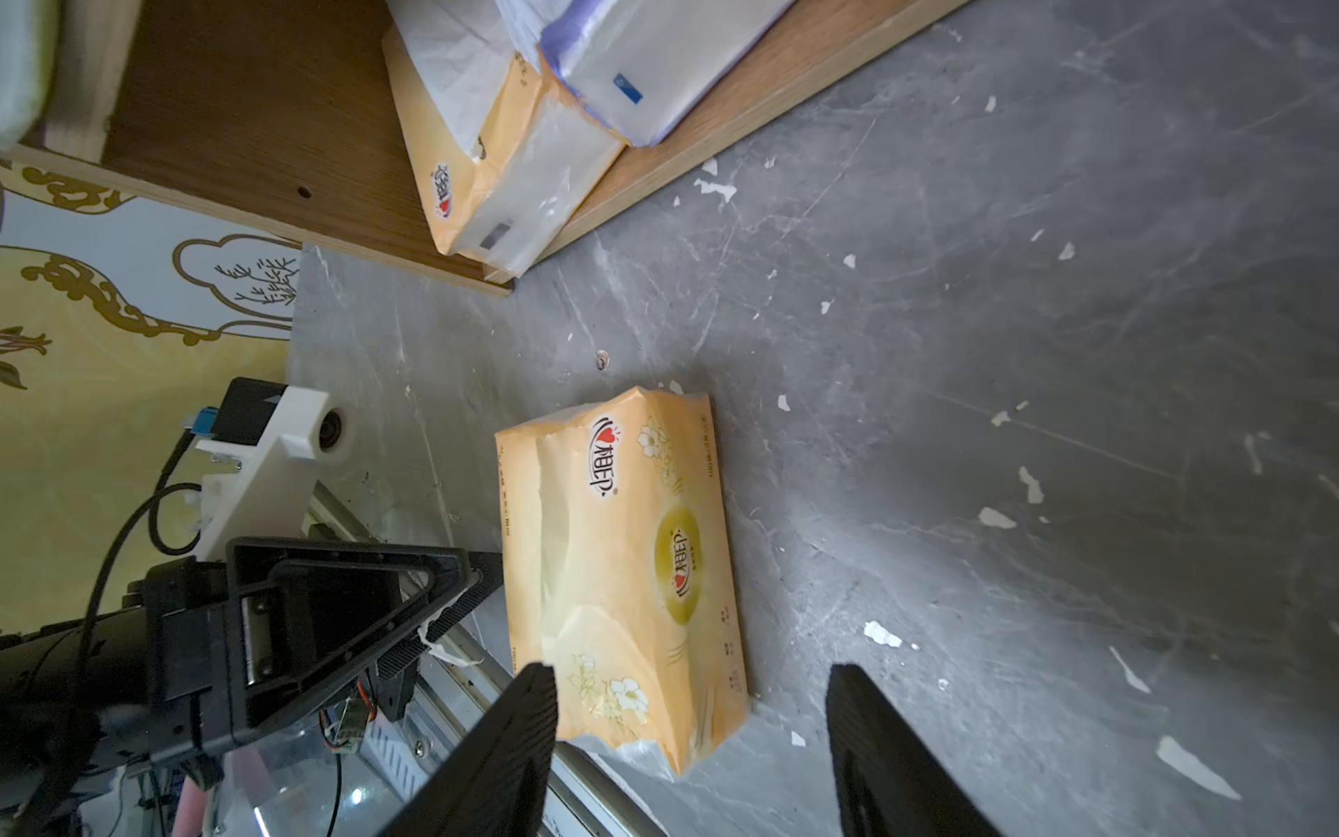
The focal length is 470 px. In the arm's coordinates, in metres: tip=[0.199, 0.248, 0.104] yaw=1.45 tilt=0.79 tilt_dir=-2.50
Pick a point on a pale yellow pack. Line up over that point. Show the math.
Pale yellow pack: pixel (616, 550)
Spot straight below the gripper: (836, 584)
Gap right in the image: about -0.061 m
Gap up in the image: about 0.013 m
Image right, in the arm's axes = (cos(yaw), sin(yaw)) = (cos(1.45), sin(1.45)) = (0.121, 0.993)
Image up, in the arm's axes = (-sin(yaw), cos(yaw)) = (-0.993, 0.121)
Move = gap right * image right + gap up * image up = -0.061 * (0.121, 0.993) + 0.013 * (-0.993, 0.121) = (-0.020, -0.059) m
Goal = tip + move = (0.199, 0.248) + (-0.020, -0.059) = (0.179, 0.189) m
Length of the move = sqrt((-0.020)^2 + (-0.059)^2) = 0.062 m
Lined up to begin with (within 0.02 m)? 0.062 >= 0.02, so no
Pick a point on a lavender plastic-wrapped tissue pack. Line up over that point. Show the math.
Lavender plastic-wrapped tissue pack: pixel (639, 56)
Spot straight below the gripper: (836, 584)
Gap right in the image: about -0.045 m
Gap up in the image: about 0.173 m
Image right, in the arm's axes = (cos(yaw), sin(yaw)) = (cos(1.45), sin(1.45)) = (0.121, 0.993)
Image up, in the arm's axes = (-sin(yaw), cos(yaw)) = (-0.993, 0.121)
Move = gap right * image right + gap up * image up = -0.045 * (0.121, 0.993) + 0.173 * (-0.993, 0.121) = (-0.177, -0.024) m
Goal = tip + move = (0.199, 0.248) + (-0.177, -0.024) = (0.022, 0.224) m
Length of the move = sqrt((-0.177)^2 + (-0.024)^2) = 0.179 m
Lined up to begin with (within 0.02 m)? 0.179 >= 0.02, so no
